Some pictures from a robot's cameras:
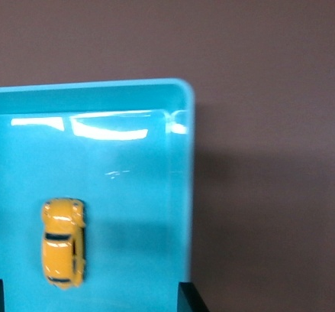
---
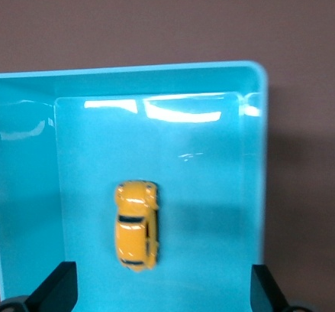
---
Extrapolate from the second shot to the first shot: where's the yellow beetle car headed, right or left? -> left
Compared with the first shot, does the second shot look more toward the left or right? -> left
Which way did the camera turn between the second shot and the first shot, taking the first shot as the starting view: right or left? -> left
